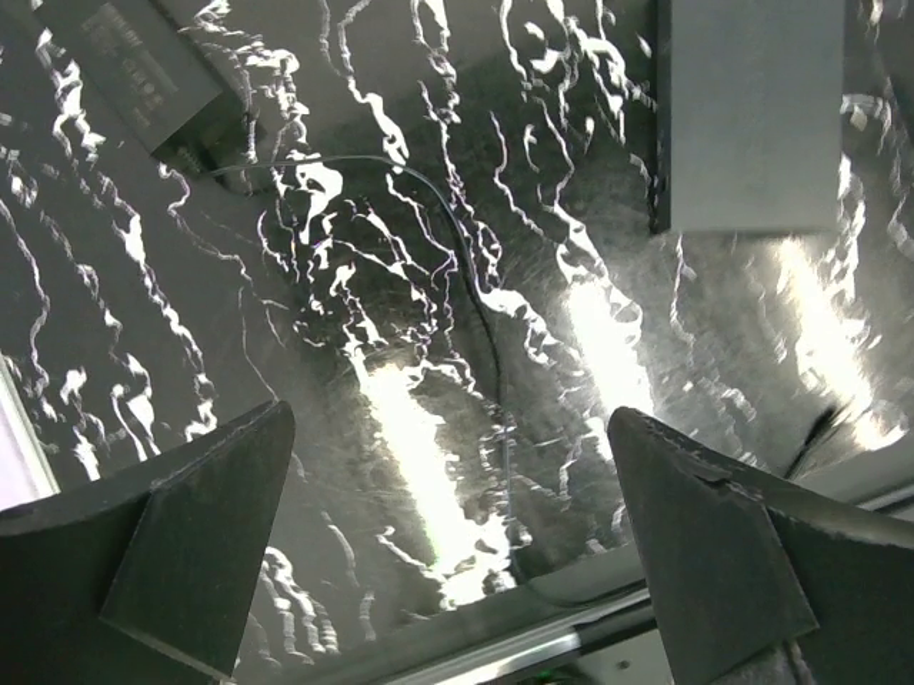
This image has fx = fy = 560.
**How far to the side of the end effector does the switch lie?
a) left 17 cm
b) right 17 cm**
b)

**What is the remaining forward travel for the fingers to reach the switch?
a) 37 cm
b) 60 cm
c) 23 cm
d) 14 cm**
c)

